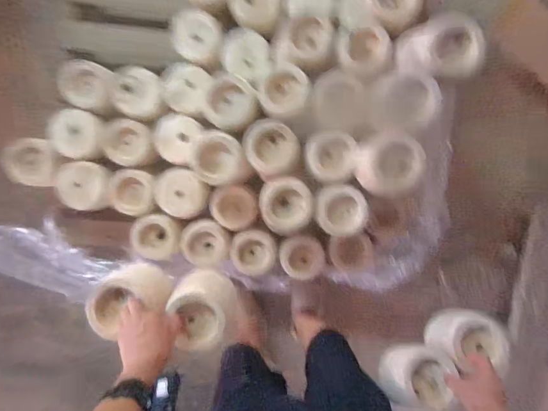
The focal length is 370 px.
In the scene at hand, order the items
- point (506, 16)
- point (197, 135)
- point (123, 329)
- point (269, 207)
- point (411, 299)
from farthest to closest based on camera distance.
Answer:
1. point (506, 16)
2. point (411, 299)
3. point (197, 135)
4. point (269, 207)
5. point (123, 329)

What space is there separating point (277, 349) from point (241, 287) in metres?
0.23

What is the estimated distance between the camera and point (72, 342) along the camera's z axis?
132.9 centimetres

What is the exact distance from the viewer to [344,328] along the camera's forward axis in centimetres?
113.4

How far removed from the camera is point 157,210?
103.2 centimetres

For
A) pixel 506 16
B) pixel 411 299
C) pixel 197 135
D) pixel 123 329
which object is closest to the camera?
pixel 123 329

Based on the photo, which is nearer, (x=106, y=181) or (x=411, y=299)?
(x=106, y=181)

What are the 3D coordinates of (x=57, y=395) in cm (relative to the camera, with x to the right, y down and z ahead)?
(-76.5, 67.6, 132.7)

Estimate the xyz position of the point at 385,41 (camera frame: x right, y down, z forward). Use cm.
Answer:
(25.3, -37.0, 81.9)

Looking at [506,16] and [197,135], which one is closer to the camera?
[197,135]

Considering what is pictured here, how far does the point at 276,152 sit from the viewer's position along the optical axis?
90.8cm

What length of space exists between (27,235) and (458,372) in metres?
1.28

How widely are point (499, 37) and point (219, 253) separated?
48.55 inches

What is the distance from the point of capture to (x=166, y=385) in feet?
1.75

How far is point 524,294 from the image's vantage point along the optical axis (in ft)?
3.60

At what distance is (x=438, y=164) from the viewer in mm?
1018

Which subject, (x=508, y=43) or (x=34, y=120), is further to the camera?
(x=34, y=120)

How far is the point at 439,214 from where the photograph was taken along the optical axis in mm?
1099

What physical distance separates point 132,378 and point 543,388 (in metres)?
1.30

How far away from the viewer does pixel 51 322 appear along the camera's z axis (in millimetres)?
1318

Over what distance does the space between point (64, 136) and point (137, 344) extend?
0.63 m

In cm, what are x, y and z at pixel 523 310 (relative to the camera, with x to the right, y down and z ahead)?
(76.8, 32.4, 109.9)

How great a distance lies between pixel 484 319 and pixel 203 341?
1.857 ft
